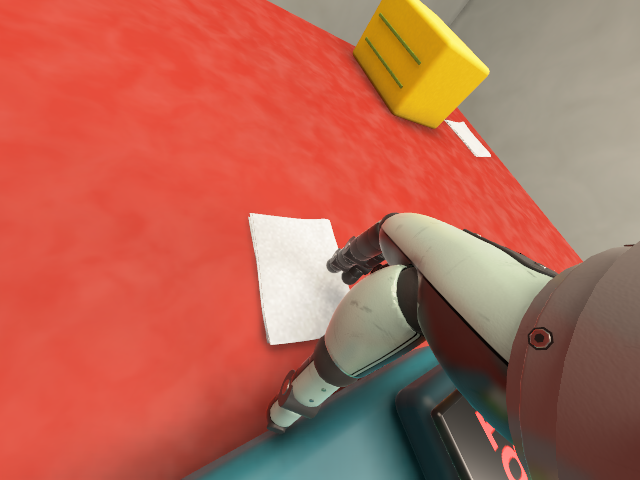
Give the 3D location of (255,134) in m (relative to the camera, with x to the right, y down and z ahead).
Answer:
(-0.078, -0.127, 0.312)

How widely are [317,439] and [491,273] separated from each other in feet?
0.425

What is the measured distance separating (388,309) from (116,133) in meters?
0.265

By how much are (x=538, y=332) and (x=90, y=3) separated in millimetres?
473

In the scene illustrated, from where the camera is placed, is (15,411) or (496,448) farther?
(496,448)

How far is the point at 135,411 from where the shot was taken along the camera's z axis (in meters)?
0.141

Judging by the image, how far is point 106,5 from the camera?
30.0 centimetres

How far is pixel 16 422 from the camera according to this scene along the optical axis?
0.393 ft

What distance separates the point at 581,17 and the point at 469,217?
2.341m

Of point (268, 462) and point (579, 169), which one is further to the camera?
point (579, 169)

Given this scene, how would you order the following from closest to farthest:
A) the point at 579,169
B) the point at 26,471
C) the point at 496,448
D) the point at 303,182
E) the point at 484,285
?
the point at 484,285 < the point at 26,471 < the point at 496,448 < the point at 303,182 < the point at 579,169

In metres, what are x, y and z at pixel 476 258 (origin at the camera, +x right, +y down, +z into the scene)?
(0.043, 0.005, 0.071)

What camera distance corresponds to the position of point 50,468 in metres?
0.118

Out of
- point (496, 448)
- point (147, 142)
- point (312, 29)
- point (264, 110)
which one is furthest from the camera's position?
point (312, 29)

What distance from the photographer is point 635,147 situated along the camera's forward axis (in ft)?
5.100

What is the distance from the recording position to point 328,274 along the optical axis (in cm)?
25.1

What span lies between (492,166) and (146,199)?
2.979ft

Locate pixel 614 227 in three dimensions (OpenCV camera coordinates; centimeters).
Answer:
(186.9, -7.9, 164.2)

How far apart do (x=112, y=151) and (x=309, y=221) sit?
0.178m

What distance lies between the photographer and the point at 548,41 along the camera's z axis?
6.024ft

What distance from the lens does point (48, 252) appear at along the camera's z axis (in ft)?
0.516

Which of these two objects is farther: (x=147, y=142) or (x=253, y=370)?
(x=147, y=142)

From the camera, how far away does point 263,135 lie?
1.046 feet
